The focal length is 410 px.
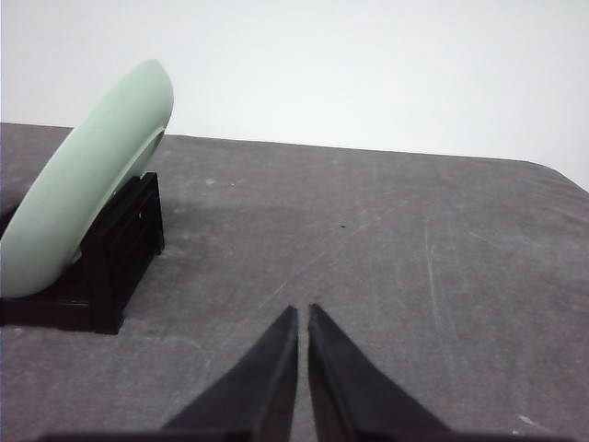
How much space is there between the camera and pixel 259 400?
75 mm

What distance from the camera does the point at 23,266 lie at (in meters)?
0.231

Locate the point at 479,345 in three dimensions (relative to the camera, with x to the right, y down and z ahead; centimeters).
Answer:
(13.2, 9.4, 31.3)

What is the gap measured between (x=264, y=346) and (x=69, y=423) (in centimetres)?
20.2

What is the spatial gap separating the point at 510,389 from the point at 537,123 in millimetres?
558

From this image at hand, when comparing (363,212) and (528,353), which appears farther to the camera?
(363,212)

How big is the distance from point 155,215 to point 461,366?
10.85 inches

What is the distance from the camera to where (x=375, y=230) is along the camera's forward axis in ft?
1.504

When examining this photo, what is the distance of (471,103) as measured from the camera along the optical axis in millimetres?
680

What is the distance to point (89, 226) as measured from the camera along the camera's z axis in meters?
0.264

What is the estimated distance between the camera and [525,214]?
0.528m

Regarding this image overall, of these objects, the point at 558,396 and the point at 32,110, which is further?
the point at 32,110

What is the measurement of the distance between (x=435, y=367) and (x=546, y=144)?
576mm

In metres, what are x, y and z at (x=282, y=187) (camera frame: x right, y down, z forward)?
(-0.026, -0.043, 0.545)

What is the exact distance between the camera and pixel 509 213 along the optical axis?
52.7 cm

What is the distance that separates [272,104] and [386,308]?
444 millimetres

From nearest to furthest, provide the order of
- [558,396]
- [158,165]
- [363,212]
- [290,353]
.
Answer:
[290,353], [558,396], [363,212], [158,165]

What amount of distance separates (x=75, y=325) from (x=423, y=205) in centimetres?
40.1

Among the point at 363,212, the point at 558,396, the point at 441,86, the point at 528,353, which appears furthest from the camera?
the point at 441,86

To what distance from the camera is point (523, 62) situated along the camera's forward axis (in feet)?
2.130

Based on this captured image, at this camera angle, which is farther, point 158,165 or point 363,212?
point 158,165

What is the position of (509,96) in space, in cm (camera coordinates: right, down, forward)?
(33.3, -19.9, 67.3)

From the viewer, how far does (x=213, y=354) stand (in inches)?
11.28
